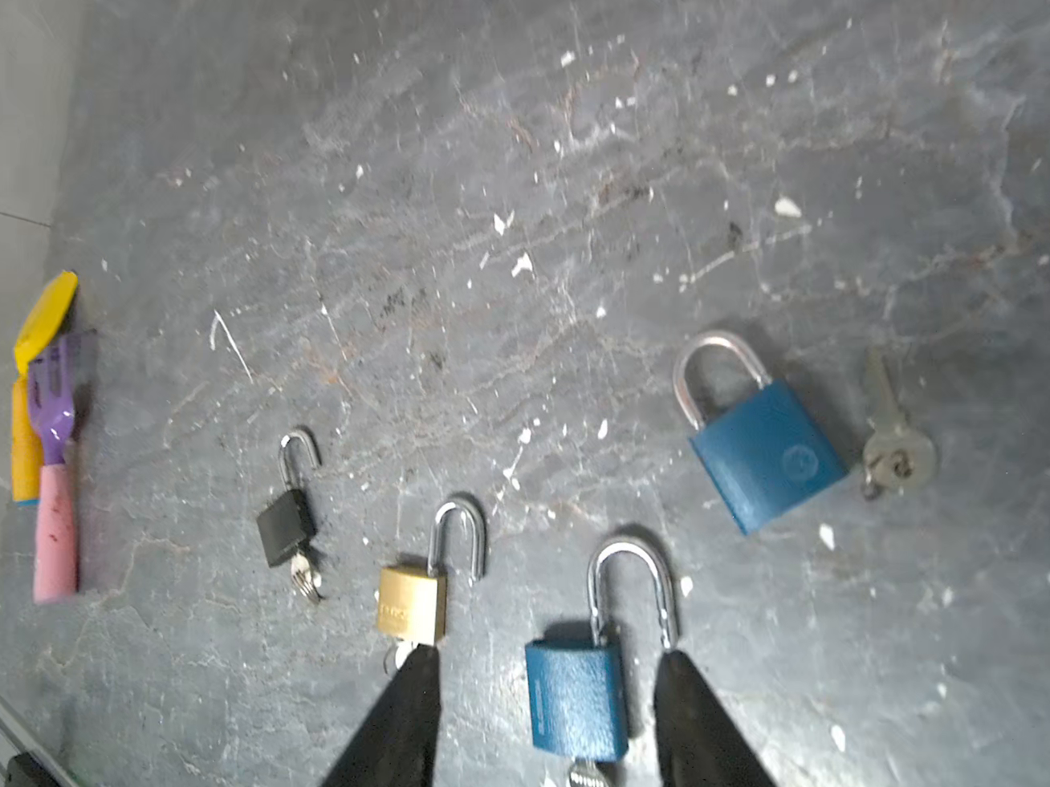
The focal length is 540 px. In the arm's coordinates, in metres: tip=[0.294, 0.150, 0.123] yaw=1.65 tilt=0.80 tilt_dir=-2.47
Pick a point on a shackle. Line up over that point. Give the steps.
Shackle: at (718, 336)
Going straight down, the gripper lands at: (702, 564)
Error right in the image ≈ 0.012 m
Error up in the image ≈ 0.074 m
Image right, in the arm's axes = (cos(yaw), sin(yaw)) = (cos(1.65), sin(1.65)) = (-0.079, 0.997)
Image up, in the arm's axes = (-sin(yaw), cos(yaw)) = (-0.997, -0.079)
Move = error right * image right + error up * image up = 0.012 * (-0.079, 0.997) + 0.074 * (-0.997, -0.079) = (-0.075, 0.006) m
Target = tip + move = (0.294, 0.150) + (-0.075, 0.006) = (0.219, 0.156) m
Distance to move = sqrt((-0.075)^2 + 0.006^2) = 0.075 m
Lined up already (within 0.02 m)? 0.075 >= 0.02, so no
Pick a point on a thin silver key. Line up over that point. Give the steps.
Thin silver key: at (900, 450)
Going straight down, the gripper lands at: (702, 564)
Error right in the image ≈ 0.063 m
Error up in the image ≈ 0.036 m
Image right, in the arm's axes = (cos(yaw), sin(yaw)) = (cos(1.65), sin(1.65)) = (-0.079, 0.997)
Image up, in the arm's axes = (-sin(yaw), cos(yaw)) = (-0.997, -0.079)
Move = error right * image right + error up * image up = 0.063 * (-0.079, 0.997) + 0.036 * (-0.997, -0.079) = (-0.041, 0.060) m
Target = tip + move = (0.294, 0.150) + (-0.041, 0.060) = (0.253, 0.210) m
Distance to move = sqrt((-0.041)^2 + 0.060^2) = 0.073 m
Lined up already (within 0.02 m)? 0.073 >= 0.02, so no
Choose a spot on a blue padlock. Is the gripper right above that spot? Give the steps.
Blue padlock: at (574, 671)
Going straight down, the gripper lands at: (702, 564)
Error right in the image ≈ -0.046 m
Error up in the image ≈ -0.036 m
Image right, in the arm's axes = (cos(yaw), sin(yaw)) = (cos(1.65), sin(1.65)) = (-0.079, 0.997)
Image up, in the arm's axes = (-sin(yaw), cos(yaw)) = (-0.997, -0.079)
Move = error right * image right + error up * image up = -0.046 * (-0.079, 0.997) + (-0.036) * (-0.997, -0.079) = (0.040, -0.043) m
Target = tip + move = (0.294, 0.150) + (0.040, -0.043) = (0.334, 0.107) m
Distance to move = sqrt(0.040^2 + (-0.043)^2) = 0.059 m
Lined up (within 0.02 m)? 0.059 >= 0.02, so no
